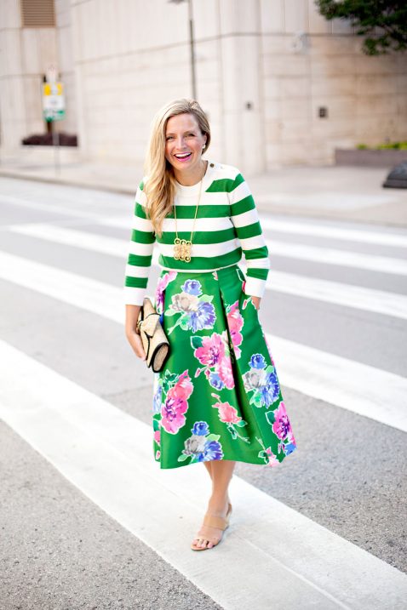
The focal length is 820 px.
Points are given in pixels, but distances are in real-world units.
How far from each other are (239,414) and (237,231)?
79cm

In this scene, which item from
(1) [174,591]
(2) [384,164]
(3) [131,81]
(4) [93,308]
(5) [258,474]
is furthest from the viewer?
(3) [131,81]

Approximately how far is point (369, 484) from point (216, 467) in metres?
0.93

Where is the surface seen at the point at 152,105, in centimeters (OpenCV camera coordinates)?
(-157, -622, 2559)

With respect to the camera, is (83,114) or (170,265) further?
(83,114)

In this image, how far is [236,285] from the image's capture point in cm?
359

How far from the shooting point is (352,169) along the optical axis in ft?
71.3

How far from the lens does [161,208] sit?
347cm

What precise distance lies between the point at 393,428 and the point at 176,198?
2.20 metres

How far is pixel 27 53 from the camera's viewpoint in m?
36.2

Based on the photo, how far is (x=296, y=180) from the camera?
19.9 metres

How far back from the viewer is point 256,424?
3537 mm

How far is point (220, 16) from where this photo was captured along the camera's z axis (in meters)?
21.8

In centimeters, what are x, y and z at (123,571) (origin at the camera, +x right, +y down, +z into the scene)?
(-33, 112, 345)

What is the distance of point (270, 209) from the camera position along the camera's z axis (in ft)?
51.0

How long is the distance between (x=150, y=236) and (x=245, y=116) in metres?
19.3

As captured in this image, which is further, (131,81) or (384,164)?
(131,81)

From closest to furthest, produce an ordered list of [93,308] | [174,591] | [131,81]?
[174,591] < [93,308] < [131,81]

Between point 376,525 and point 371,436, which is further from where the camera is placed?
point 371,436

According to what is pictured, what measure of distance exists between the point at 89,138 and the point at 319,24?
32.6ft

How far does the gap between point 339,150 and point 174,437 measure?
808 inches

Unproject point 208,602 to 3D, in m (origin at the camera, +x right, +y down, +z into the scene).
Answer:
(0.02, 1.15, 3.19)

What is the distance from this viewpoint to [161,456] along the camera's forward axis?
3.62 metres
